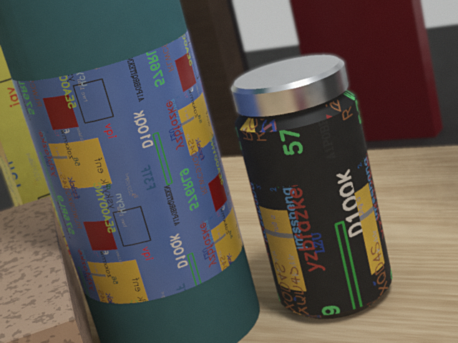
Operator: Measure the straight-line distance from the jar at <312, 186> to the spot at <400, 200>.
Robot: about 6.5 in
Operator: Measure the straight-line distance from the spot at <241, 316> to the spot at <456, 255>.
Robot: about 4.9 in
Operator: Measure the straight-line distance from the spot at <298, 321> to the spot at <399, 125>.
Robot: about 115.5 in
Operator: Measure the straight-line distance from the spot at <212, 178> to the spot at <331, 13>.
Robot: about 114.9 in
